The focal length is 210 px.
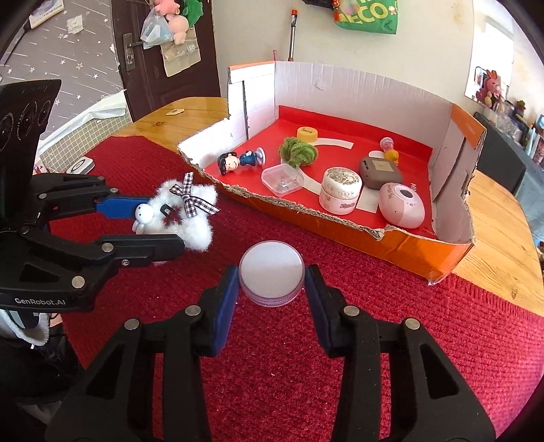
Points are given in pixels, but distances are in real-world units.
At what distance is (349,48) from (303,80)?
1018mm

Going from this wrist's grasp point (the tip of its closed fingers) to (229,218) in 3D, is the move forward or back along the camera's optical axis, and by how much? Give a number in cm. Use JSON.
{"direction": "forward", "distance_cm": 5.9}

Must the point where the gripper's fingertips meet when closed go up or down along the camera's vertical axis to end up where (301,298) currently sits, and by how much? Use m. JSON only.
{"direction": "down", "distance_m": 0.019}

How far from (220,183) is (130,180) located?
18.2 cm

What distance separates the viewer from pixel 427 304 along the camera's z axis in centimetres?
11.8

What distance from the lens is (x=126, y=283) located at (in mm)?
142

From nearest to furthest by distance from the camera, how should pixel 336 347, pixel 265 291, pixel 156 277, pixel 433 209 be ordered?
pixel 336 347 < pixel 265 291 < pixel 156 277 < pixel 433 209

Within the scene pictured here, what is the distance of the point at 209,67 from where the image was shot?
130.4 centimetres

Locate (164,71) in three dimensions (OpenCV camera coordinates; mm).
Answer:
(-702, -959, 1011)

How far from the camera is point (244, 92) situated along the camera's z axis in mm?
244

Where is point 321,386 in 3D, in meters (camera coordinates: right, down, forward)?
(0.030, 0.101, 0.092)

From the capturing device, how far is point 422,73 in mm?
702

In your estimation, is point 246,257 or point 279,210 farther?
point 279,210

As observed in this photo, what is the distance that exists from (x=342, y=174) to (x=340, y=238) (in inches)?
2.24

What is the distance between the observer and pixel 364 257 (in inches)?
6.04

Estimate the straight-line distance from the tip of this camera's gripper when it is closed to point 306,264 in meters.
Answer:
0.035

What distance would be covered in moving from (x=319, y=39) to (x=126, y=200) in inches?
52.67

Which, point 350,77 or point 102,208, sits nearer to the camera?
point 102,208

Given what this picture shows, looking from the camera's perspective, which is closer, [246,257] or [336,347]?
[336,347]

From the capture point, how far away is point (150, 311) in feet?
0.417

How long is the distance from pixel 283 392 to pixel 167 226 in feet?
0.417

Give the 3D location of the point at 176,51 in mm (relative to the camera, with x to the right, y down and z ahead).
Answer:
(-623, -1091, 960)

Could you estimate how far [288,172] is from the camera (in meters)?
0.201

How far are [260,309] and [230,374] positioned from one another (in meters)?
0.050

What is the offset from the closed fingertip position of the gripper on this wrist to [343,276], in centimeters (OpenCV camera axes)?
(5.3, 0.8, 1.5)

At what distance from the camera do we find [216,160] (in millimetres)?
252

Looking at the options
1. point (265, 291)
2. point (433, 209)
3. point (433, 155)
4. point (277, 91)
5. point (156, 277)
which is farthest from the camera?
point (277, 91)
